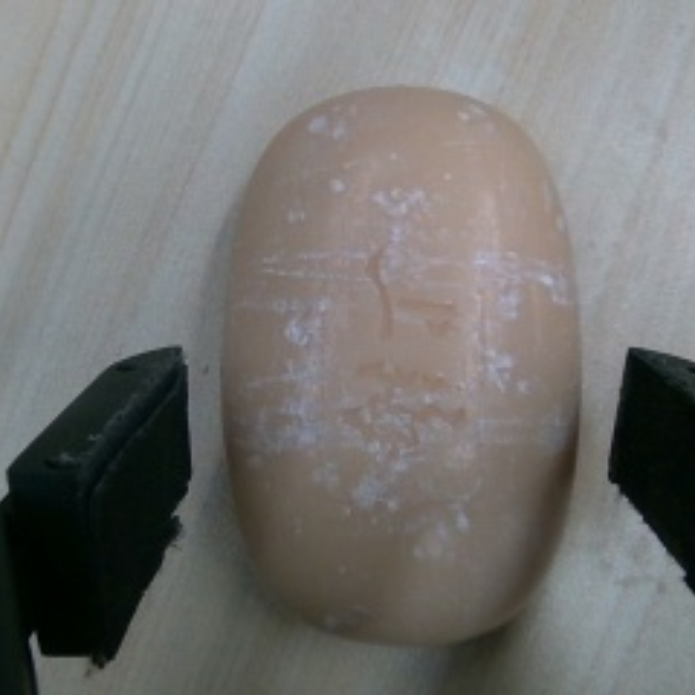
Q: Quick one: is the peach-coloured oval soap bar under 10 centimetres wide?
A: yes
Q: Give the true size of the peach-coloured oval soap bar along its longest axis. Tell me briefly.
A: 9 centimetres.
